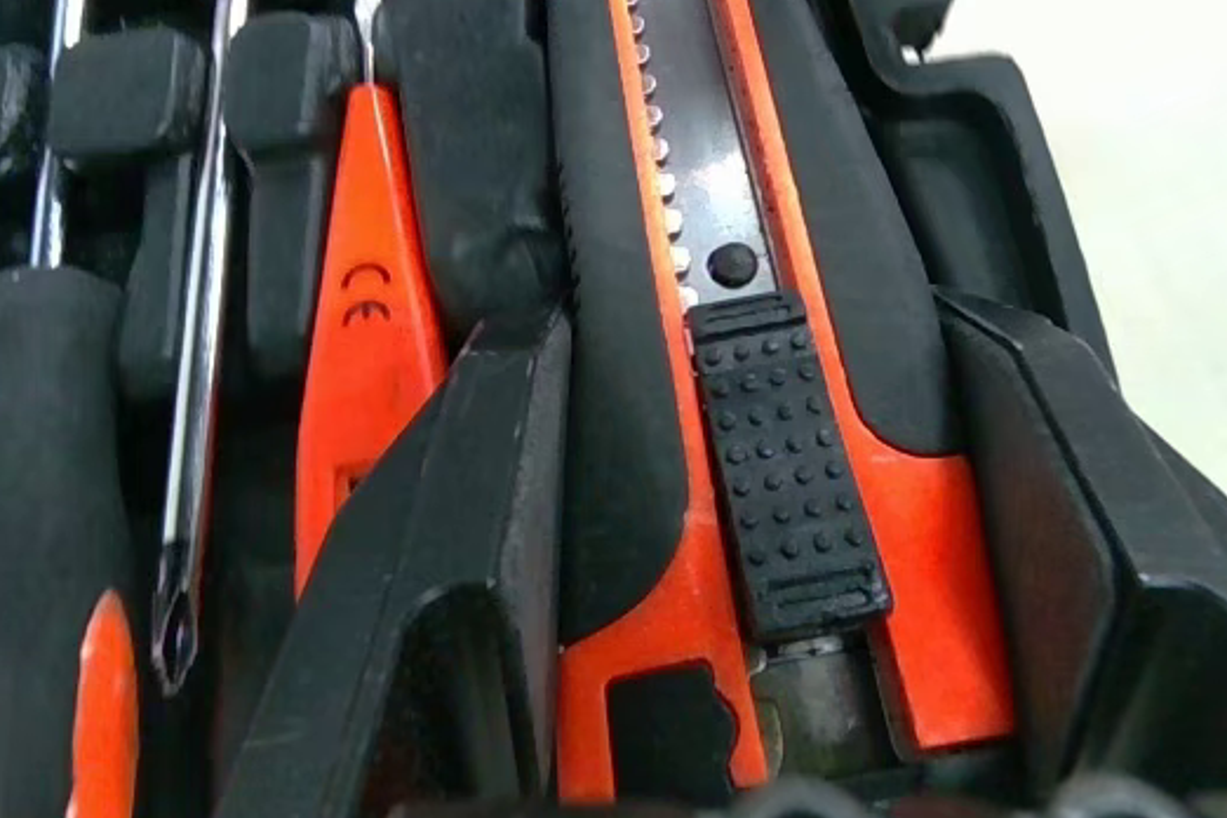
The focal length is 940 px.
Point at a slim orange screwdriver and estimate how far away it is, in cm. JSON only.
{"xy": [379, 358], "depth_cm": 9.7}
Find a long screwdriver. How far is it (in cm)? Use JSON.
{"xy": [29, 664], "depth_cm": 8.7}
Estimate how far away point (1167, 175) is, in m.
0.128
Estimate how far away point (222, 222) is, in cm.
10.9
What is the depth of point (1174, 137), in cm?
13.0
